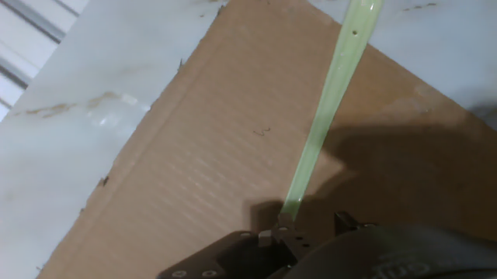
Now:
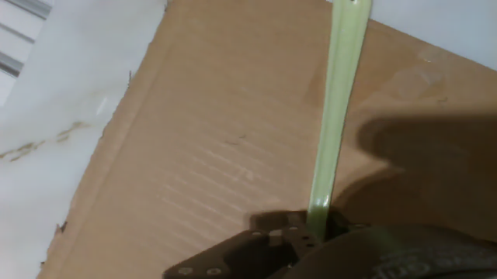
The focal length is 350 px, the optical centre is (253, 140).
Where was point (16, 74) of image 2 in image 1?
[57, 41]
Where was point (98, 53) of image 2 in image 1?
[135, 36]
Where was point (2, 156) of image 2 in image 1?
[36, 111]
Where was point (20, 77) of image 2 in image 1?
[60, 45]
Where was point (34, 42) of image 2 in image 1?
[78, 15]
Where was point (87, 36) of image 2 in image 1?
[127, 20]
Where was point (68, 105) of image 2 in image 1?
[103, 76]
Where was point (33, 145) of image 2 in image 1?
[65, 106]
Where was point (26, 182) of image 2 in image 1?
[56, 138]
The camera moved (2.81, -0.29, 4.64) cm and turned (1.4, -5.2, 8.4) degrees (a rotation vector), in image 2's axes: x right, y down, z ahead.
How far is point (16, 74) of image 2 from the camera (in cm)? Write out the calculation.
Same point in image 1: (57, 41)
Lens distortion: small
Corrected for the turn = (57, 41) rotated by (-1.4, 5.2, -8.4) degrees = (87, 80)
Parallax in x = 87 - 16 = 71 px
Pixels from centre = 87 - 253 = -166 px
Depth = (focal length * move right - pixels from centre * move ahead) / parallax = (350 * 2.81 - (-166) * 4.64) / 71 = (983.5 - (-770.24)) / 71 = 1753.74 / 71 = 24.7 cm
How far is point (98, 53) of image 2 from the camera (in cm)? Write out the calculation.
Same point in image 1: (135, 36)
Lens distortion: small
Corrected for the turn = (135, 36) rotated by (-1.4, 5.2, -8.4) degrees = (157, 63)
Parallax in x = 157 - 98 = 59 px
Pixels from centre = 157 - 253 = -96 px
Depth = (focal length * move right - pixels from centre * move ahead) / parallax = (350 * 2.81 - (-96) * 4.64) / 59 = (983.5 - (-445.44)) / 59 = 1428.94 / 59 = 24.2 cm
